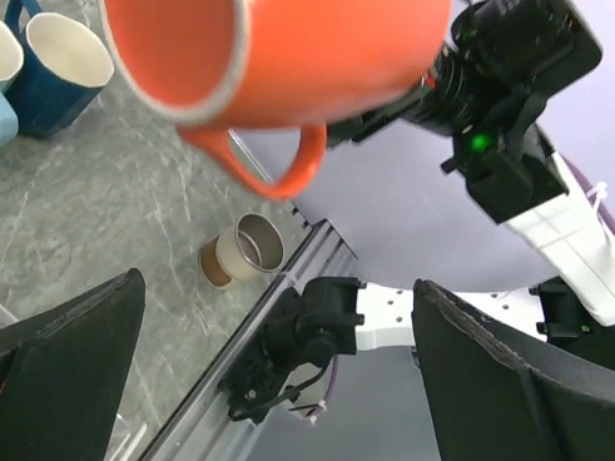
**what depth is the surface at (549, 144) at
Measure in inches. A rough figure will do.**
15 inches

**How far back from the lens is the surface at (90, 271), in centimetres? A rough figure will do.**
50 centimetres

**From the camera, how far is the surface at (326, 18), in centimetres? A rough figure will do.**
13 centimetres

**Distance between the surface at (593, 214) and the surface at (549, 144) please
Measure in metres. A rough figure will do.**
0.07 metres

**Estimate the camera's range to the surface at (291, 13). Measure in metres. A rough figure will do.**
0.12 metres

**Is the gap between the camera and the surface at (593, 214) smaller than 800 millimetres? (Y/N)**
Y

